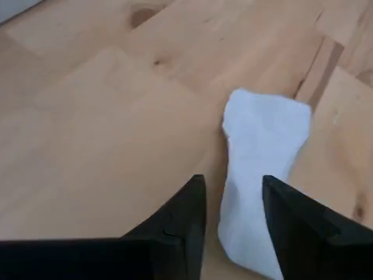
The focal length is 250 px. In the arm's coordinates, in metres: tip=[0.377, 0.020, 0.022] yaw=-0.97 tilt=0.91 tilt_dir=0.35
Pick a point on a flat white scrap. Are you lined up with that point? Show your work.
Flat white scrap: pixel (263, 148)
Spot straight below the gripper: (223, 197)
Gap right in the picture ~ 0.023 m
Gap up in the picture ~ 0.029 m
Picture right, in the arm's axes = (cos(yaw), sin(yaw)) = (cos(-0.97), sin(-0.97)) = (0.565, -0.825)
Picture up, in the arm's axes = (-sin(yaw), cos(yaw)) = (0.825, 0.565)
Move = gap right * picture right + gap up * picture up = 0.023 * (0.565, -0.825) + 0.029 * (0.825, 0.565) = (0.037, -0.003) m
Goal = tip + move = (0.377, 0.020) + (0.037, -0.003) = (0.414, 0.017) m
Distance to move = sqrt(0.037**2 + (-0.003)**2) = 0.037 m
Lined up (within 0.02 m)? 0.037 >= 0.02, so no
